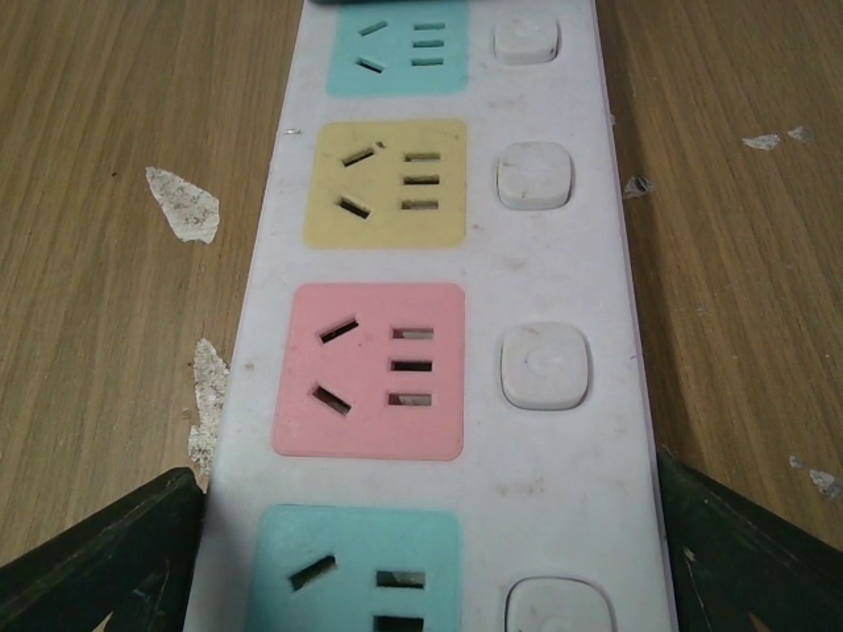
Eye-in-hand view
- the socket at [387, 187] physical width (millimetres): 33
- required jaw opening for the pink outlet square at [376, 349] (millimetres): 33
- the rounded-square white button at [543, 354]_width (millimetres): 15
